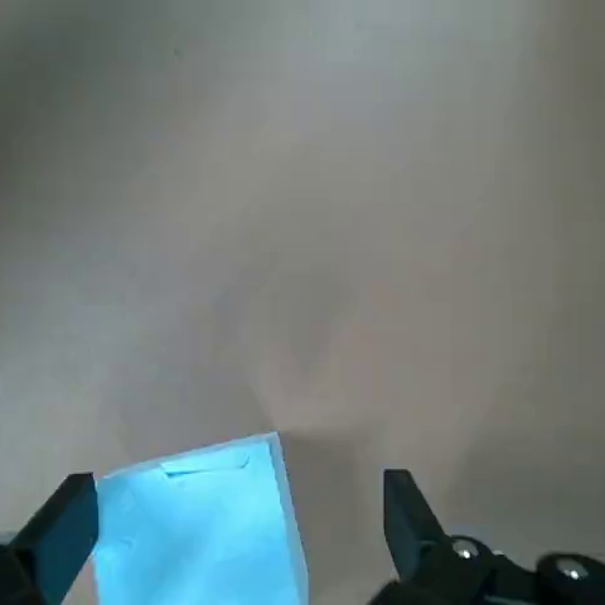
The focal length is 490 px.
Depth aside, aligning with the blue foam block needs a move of 13mm left and 12mm down.
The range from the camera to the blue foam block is 146mm.
